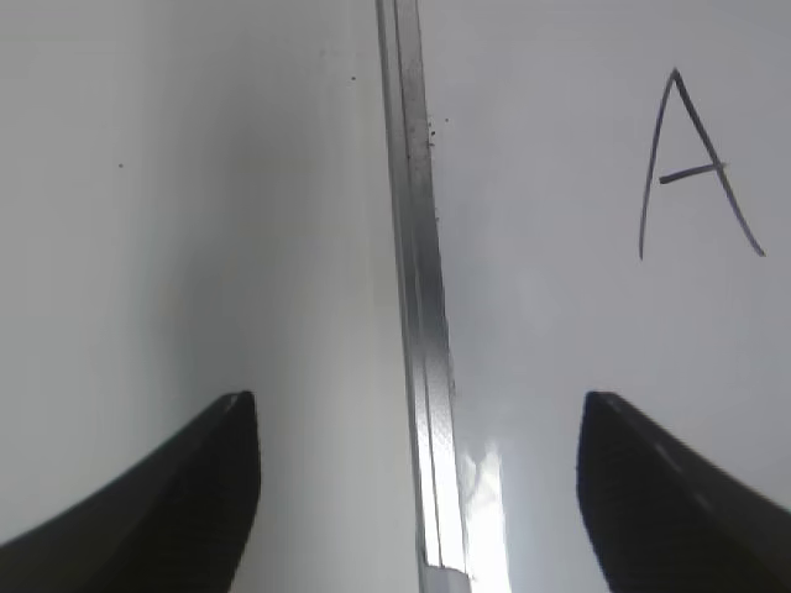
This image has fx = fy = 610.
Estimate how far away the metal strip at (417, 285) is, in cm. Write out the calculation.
Actual size ~ 1.9 cm
Endpoints: (400, 287), (441, 284)
Apparent size = sqrt((441 - 400)**2 + (287 - 284)**2) = 41 px
Distance from the camera = focal length * actual size / apparent size = 610 * 1.9 / 41 = 28.3 cm
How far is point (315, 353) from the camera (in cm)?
28.3
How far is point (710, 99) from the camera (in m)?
0.29
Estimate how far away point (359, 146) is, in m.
0.29
